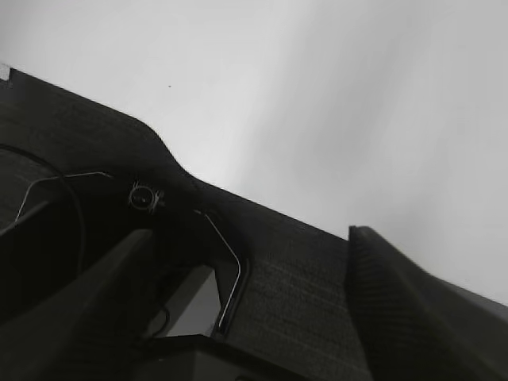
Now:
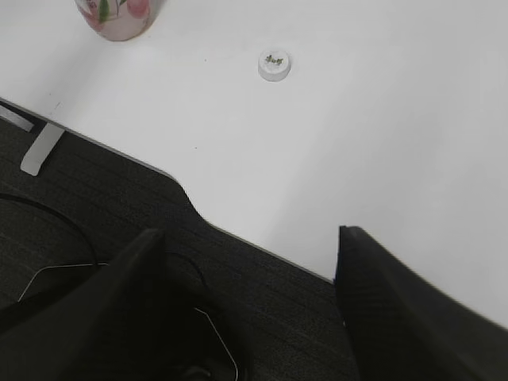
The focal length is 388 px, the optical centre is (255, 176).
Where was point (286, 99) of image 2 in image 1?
[278, 20]
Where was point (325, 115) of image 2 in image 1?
[327, 40]
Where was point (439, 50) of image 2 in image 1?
out of view
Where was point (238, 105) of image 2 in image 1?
[218, 31]
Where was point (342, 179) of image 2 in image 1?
[345, 123]
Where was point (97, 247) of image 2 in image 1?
[88, 154]
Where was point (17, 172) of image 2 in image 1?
out of view
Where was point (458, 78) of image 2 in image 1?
out of view
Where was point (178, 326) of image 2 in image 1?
[180, 229]
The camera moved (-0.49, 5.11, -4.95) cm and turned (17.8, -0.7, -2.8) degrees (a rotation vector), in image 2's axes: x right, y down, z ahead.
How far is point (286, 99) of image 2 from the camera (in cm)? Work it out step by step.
In image 1: (278, 20)
Lens distortion: small
Corrected for the turn = (278, 20) rotated by (-17.8, 0.7, 2.8) degrees = (285, 149)
Disparity in y = 149 − 99 = 50 px
Pixels from centre = 149 − 176 = -27 px
Depth = (focal length × move down − pixels from centre × move ahead) ÷ disparity = (388 × 5.11 − (-27) × (-4.95)) ÷ 50 = (1982.68 − 133.65) ÷ 50 = 1849.03 ÷ 50 = 37.0 cm
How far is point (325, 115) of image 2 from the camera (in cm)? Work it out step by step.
In image 1: (327, 40)
Lens distortion: small
Corrected for the turn = (327, 40) rotated by (-17.8, 0.7, 2.8) degrees = (331, 169)
Disparity in y = 169 − 115 = 54 px
Pixels from centre = 169 − 176 = -7 px
Depth = (focal length × move down − pixels from centre × move ahead) ÷ disparity = (388 × 5.11 − (-7) × (-4.95)) ÷ 54 = (1982.68 − 34.65) ÷ 54 = 1948.03 ÷ 54 = 36.1 cm
